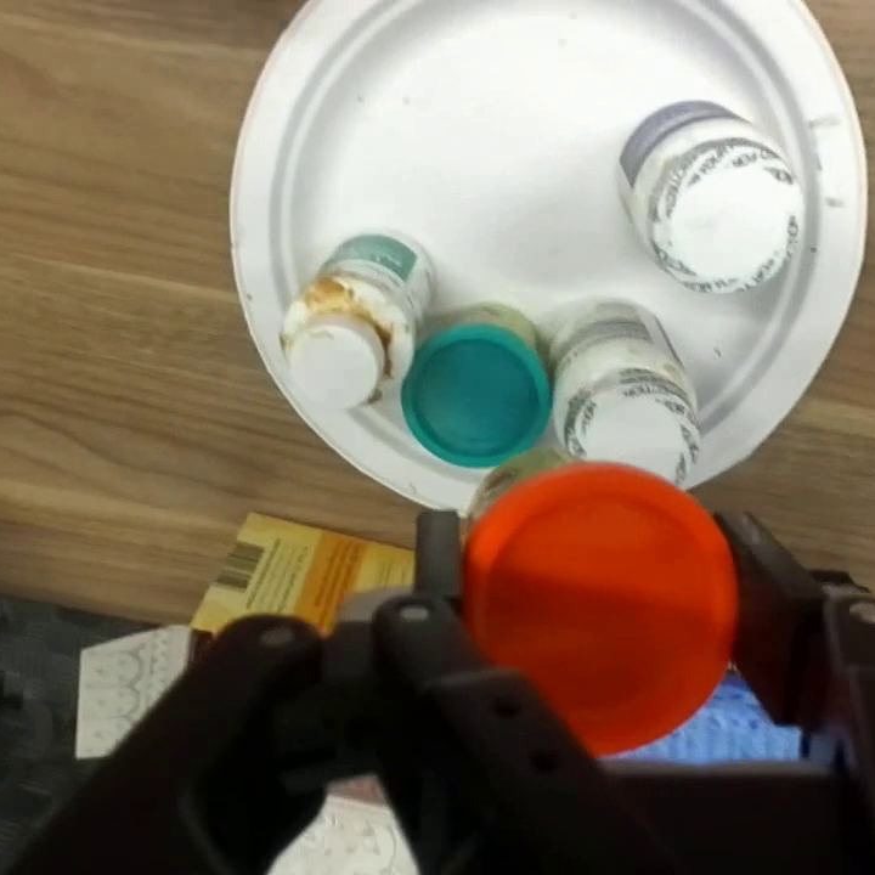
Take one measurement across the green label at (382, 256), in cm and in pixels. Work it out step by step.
Real size ≈ 2.8 cm
Endpoints: (337, 248), (416, 263)
Size in the image = √((416 − 337)² + (263 − 248)²) = 80 px
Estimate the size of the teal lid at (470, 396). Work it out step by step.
Real size ≈ 5.1 cm
Endpoints: (410, 426), (542, 362)
Size in the image = √((542 − 410)² + (426 − 362)²) = 147 px
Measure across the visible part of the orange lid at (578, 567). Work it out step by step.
Real size ≈ 4.9 cm
Endpoints: (502, 498), (713, 689)
Size in the image = √((713 − 502)² + (689 − 498)²) = 285 px
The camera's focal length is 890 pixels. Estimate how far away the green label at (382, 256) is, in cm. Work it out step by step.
Distance from the camera = focal length × real size / size in the image = 890 × 2.8 / 80 = 31.1 cm
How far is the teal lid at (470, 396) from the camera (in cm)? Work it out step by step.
Distance from the camera = focal length × real size / size in the image = 890 × 5.1 / 147 = 30.9 cm
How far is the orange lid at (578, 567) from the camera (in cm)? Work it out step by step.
Distance from the camera = focal length × real size / size in the image = 890 × 4.9 / 285 = 15.3 cm
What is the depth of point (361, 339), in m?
0.26
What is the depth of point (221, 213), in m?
0.34
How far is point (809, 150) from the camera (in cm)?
28.9
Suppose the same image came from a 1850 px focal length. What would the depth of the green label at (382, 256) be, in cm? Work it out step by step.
Distance from the camera = focal length × real size / size in the image = 1850 × 2.8 / 80 = 64.8 cm
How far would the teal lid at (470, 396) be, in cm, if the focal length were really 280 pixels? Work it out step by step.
Distance from the camera = focal length × real size / size in the image = 280 × 5.1 / 147 = 9.7 cm
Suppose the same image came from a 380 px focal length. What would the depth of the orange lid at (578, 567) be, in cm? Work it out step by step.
Distance from the camera = focal length × real size / size in the image = 380 × 4.9 / 285 = 6.5 cm
